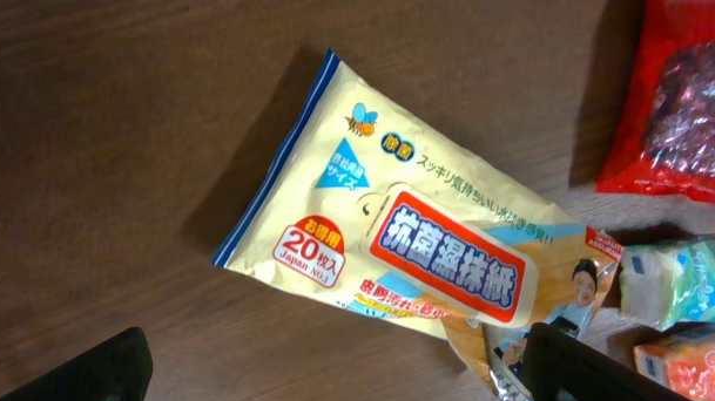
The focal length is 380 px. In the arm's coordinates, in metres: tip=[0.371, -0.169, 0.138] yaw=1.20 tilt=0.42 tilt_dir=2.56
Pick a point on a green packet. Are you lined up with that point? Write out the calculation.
Green packet: pixel (666, 277)
Going straight down, the gripper lands at: (318, 262)
Error right in the picture ≈ 0.218 m
Error up in the picture ≈ -0.012 m
Picture right, in the arm's axes = (cos(yaw), sin(yaw)) = (cos(1.20), sin(1.20)) = (0.362, 0.932)
Picture up, in the arm's axes = (-sin(yaw), cos(yaw)) = (-0.932, 0.362)
Move = error right × picture right + error up × picture up = 0.218 × (0.362, 0.932) + (-0.012) × (-0.932, 0.362) = (0.090, 0.199) m
Target = tip + move = (0.371, -0.169) + (0.090, 0.199) = (0.461, 0.030) m
Length of the move = √(0.090² + 0.199²) = 0.218 m
Lined up (within 0.02 m)? 0.218 ≥ 0.02, so no
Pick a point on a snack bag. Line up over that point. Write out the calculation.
Snack bag: pixel (388, 229)
Going straight down, the gripper lands at: (318, 262)
Error right in the picture ≈ 0.039 m
Error up in the picture ≈ 0.018 m
Picture right, in the arm's axes = (cos(yaw), sin(yaw)) = (cos(1.20), sin(1.20)) = (0.362, 0.932)
Picture up, in the arm's axes = (-sin(yaw), cos(yaw)) = (-0.932, 0.362)
Move = error right × picture right + error up × picture up = 0.039 × (0.362, 0.932) + 0.018 × (-0.932, 0.362) = (-0.003, 0.043) m
Target = tip + move = (0.371, -0.169) + (-0.003, 0.043) = (0.368, -0.126) m
Length of the move = √((-0.003)² + 0.043²) = 0.043 m
Already lined up (within 0.02 m)? 0.043 ≥ 0.02, so no
